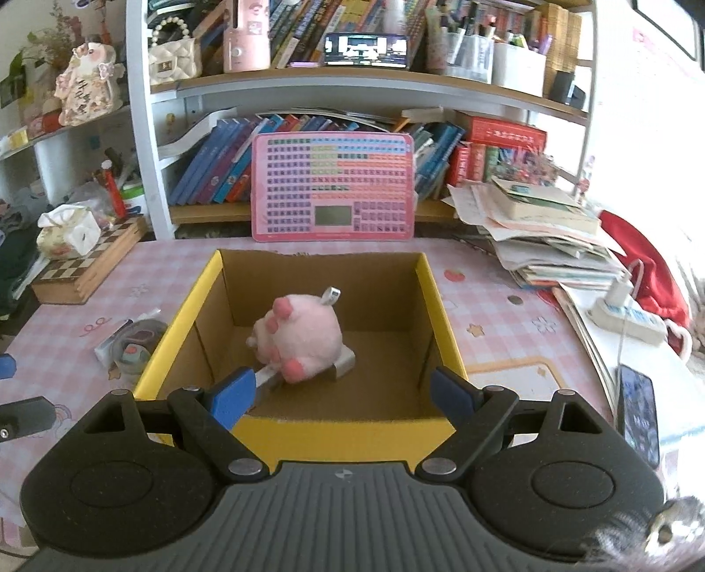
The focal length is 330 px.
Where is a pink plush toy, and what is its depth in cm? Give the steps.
Pixel: (304, 337)
Opposite edges: (290, 294), (306, 380)
Size in pixels = √((306 − 290)² + (380 − 294)²) = 87 px
Physical size ≈ 8.3 cm
Depth = focal length × physical size / size in pixels = 330 × 8.3 / 87 = 31.5 cm
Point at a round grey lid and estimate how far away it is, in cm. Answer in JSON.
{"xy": [135, 348], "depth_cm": 33.2}
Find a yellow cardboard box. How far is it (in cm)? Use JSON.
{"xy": [434, 291], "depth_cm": 30.2}
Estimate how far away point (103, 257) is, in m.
0.508
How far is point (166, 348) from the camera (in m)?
0.241
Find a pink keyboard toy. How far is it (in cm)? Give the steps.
Pixel: (333, 187)
Opposite edges: (251, 187), (414, 185)
Size in pixels = √((414 − 251)² + (187 − 185)²) = 163 px
Physical size ≈ 31.7 cm
Depth = focal length × physical size / size in pixels = 330 × 31.7 / 163 = 64.2 cm
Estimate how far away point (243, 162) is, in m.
0.640
